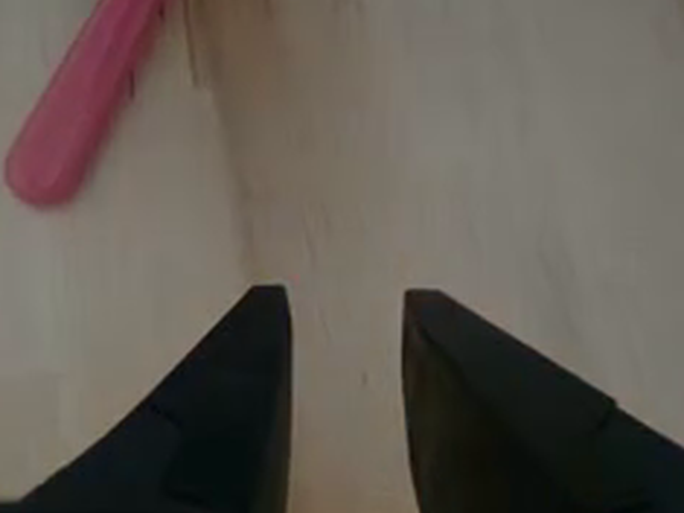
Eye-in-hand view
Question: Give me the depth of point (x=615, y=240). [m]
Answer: 0.232 m.

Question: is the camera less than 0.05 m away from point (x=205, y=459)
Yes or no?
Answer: No.

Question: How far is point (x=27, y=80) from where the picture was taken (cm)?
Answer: 24.1 cm.

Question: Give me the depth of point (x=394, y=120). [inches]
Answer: 9.4 in.

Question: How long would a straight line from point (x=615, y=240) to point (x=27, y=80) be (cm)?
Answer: 15.5 cm.

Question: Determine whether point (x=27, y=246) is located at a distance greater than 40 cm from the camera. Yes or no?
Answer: No.

